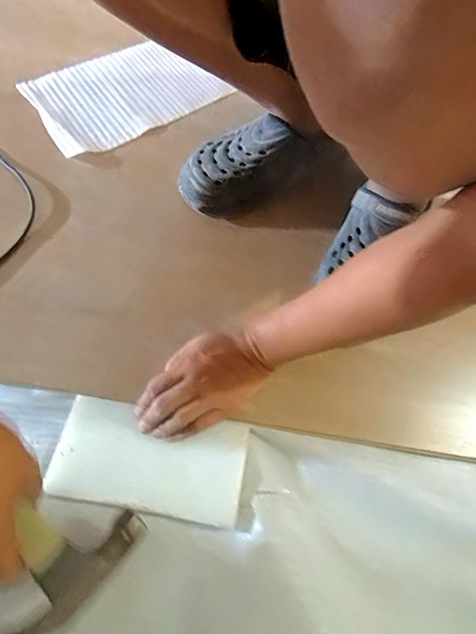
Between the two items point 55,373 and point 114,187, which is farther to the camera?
point 114,187

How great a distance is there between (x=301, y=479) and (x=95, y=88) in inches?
27.66

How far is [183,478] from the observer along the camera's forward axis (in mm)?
380

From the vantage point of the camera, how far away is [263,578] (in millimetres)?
347

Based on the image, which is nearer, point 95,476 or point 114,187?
point 95,476

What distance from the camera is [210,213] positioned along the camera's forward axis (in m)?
0.534

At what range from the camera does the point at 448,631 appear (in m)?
0.342

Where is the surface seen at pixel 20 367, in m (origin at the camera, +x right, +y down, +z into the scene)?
(-0.253, 0.059, 0.420)

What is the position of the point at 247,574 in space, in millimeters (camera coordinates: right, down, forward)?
(9, 250, 350)

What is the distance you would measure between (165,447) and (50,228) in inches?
13.68

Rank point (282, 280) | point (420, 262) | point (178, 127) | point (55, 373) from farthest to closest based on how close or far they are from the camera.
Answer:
1. point (178, 127)
2. point (282, 280)
3. point (55, 373)
4. point (420, 262)

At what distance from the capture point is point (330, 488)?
15.37 inches

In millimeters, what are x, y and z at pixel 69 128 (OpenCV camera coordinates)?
(-279, -313, 592)

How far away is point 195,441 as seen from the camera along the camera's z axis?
0.397m

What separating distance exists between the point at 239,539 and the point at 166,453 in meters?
0.113

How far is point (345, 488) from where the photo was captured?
15.40 inches

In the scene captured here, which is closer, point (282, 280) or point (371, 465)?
point (371, 465)

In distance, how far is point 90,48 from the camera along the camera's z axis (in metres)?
0.764

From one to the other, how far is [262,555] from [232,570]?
0.031 m

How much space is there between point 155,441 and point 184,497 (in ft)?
0.212

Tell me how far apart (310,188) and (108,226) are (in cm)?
30.6

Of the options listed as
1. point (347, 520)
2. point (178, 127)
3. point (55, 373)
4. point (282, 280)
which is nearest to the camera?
point (347, 520)

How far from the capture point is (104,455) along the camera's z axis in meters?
0.382
